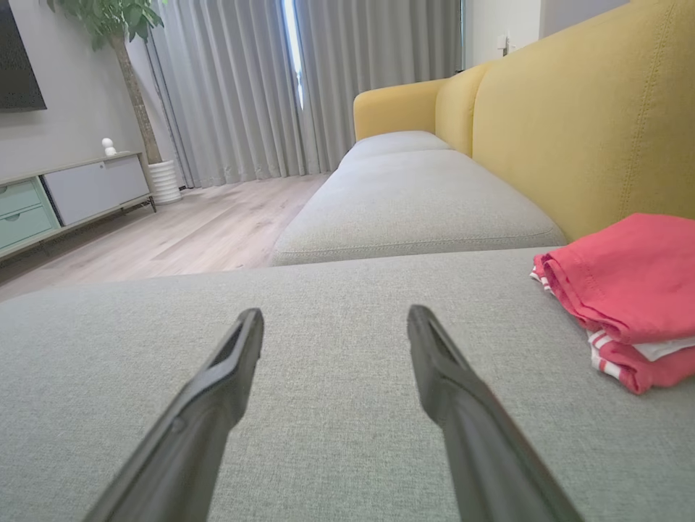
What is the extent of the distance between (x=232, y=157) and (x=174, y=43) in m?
1.153

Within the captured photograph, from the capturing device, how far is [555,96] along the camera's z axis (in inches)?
28.68

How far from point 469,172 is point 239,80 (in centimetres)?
327.8

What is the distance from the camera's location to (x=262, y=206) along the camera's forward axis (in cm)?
260.4

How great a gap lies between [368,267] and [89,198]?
2.575 m

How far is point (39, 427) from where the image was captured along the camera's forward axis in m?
0.240

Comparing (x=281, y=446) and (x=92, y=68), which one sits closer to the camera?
(x=281, y=446)

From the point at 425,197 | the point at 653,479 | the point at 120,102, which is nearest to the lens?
the point at 653,479

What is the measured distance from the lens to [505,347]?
0.877 ft

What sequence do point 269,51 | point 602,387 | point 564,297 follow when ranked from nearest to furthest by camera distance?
point 602,387 < point 564,297 < point 269,51

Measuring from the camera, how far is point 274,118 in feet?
11.946

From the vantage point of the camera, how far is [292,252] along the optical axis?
26.44 inches

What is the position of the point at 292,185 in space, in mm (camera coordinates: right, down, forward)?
(-504, -672, 3251)

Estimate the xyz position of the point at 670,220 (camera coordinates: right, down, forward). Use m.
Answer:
(0.263, -0.033, 0.297)

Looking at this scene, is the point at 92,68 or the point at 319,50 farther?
the point at 319,50

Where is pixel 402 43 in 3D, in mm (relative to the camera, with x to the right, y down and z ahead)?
(476, -1909, 3292)

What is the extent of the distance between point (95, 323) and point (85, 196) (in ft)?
7.932

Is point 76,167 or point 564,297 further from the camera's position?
point 76,167

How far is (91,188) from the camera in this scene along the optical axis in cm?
231.5

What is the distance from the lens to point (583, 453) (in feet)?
0.613

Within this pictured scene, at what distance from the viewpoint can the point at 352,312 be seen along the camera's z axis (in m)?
0.333

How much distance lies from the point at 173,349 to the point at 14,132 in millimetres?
2811

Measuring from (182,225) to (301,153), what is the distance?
1.716 meters
